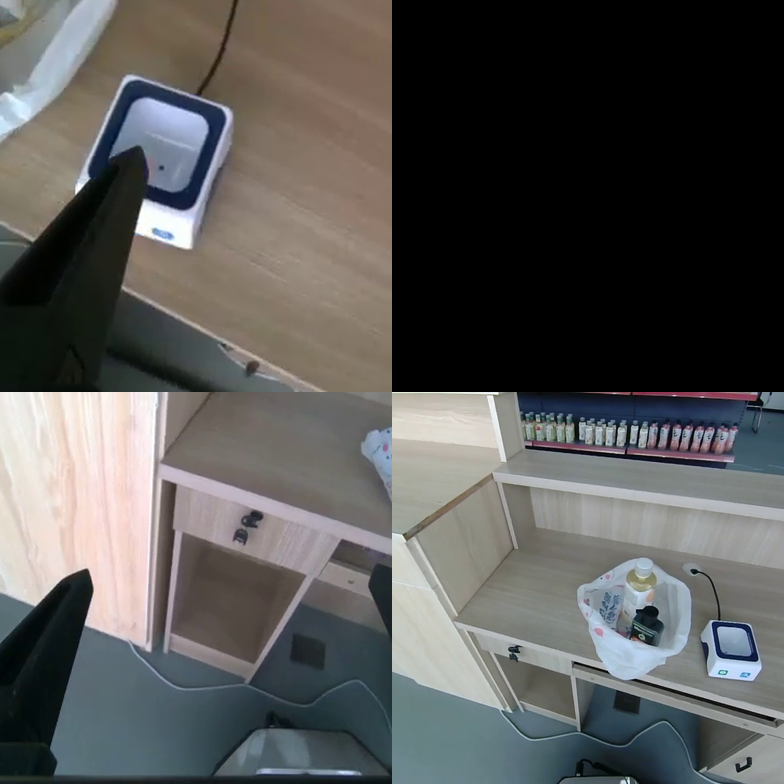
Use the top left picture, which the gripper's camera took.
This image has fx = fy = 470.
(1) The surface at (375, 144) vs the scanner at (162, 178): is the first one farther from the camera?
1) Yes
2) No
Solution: 1
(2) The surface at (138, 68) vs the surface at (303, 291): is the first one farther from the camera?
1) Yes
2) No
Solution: 1
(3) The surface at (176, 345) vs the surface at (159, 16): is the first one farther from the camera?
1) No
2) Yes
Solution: 2
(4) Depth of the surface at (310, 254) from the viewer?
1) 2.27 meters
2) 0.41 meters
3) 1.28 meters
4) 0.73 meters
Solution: 2
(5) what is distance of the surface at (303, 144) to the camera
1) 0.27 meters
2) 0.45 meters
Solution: 2
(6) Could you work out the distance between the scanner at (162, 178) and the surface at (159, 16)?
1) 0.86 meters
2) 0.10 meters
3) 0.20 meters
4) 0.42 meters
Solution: 3
